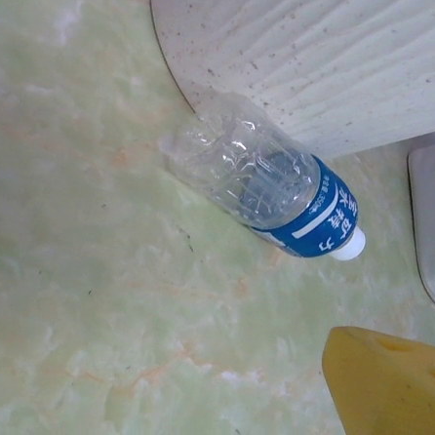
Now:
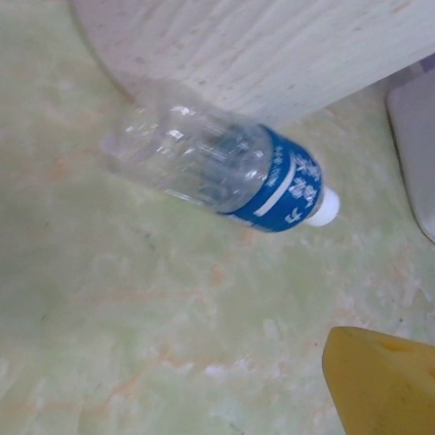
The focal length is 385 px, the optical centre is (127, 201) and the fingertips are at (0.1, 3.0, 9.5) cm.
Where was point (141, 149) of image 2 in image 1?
[199, 154]
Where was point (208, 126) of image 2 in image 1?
[272, 144]
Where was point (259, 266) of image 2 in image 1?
[280, 287]
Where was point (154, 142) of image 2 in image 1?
[219, 149]
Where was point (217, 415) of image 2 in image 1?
[226, 419]
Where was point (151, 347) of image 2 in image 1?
[178, 342]
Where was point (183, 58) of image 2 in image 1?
[255, 77]
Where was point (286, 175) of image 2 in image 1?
[329, 204]
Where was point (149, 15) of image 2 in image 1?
[233, 32]
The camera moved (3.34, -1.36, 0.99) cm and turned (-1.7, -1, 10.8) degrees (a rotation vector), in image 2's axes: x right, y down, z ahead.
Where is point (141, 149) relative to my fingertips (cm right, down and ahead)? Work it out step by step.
Same point in image 1: (199, 154)
Lens distortion: small
Without the rotation = (199, 154) rotated by (1.7, 1, -10.8) degrees = (195, 129)
Parallax in x = 195 - 141 = 54 px
Pixels from centre = 195 - 127 = 68 px
Depth = (focal length * move right - pixels from centre * move ahead) / parallax = (385 * 3.34 - 68 * 0.99) / 54 = (1285.9 - 67.32) / 54 = 1218.58 / 54 = 22.6 cm
Right of the camera = (x - centre x) * depth / focal length = (141 - 127) * 22.6 / 385 = 0.8 cm
Down from the camera = (y - centre y) * depth / focal length = (149 - 201) * 22.6 / 385 = -3.1 cm
From the fingertips = (right, down, depth) - fingertips = (0.8, -3.1, 22.6) - (0.1, 3.0, 9.5) = (0.7, -6.1, 13.1) cm
Would the fingertips close on that exact spot? no
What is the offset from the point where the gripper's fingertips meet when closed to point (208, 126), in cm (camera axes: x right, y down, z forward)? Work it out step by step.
Same point in image 1: (272, 144)
Lens distortion: small
Without the rotation = (272, 144) rotated by (1.7, 1, -10.8) degrees = (266, 105)
Parallax in x = 266 - 208 = 58 px
Pixels from centre = 266 - 127 = 139 px
Depth = (focal length * move right - pixels from centre * move ahead) / parallax = (385 * 3.34 - 139 * 0.99) / 58 = (1285.9 - 137.61) / 58 = 1148.29 / 58 = 19.8 cm
Right of the camera = (x - centre x) * depth / focal length = (208 - 127) * 19.8 / 385 = 4.2 cm
Down from the camera = (y - centre y) * depth / focal length = (126 - 201) * 19.8 / 385 = -3.9 cm
From the fingertips = (right, down, depth) - fingertips = (4.2, -3.9, 19.8) - (0.1, 3.0, 9.5) = (4.1, -6.9, 10.3) cm
Would the fingertips close on that exact spot? no
